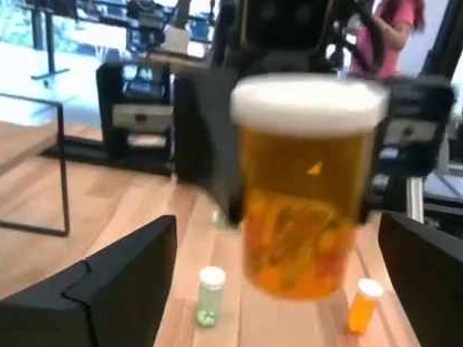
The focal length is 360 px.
If every pixel's x is replaced by image width minus x, does the orange bottle at [370, 291] then sit to the left or right of the white cap at [294, 104]?
left
Would the white cap at [294, 104] lead if the white cap at [294, 104] and the orange bottle at [370, 291] got reeled in toward the camera together?
yes
If the rule is 'grab the orange bottle at [370, 291] unless it is closer to the camera than the white cap at [294, 104]', should the orange bottle at [370, 291] be grabbed?
yes
From the camera's view, which of the two is not the rightmost: the orange bottle at [370, 291] or the white cap at [294, 104]?
the white cap
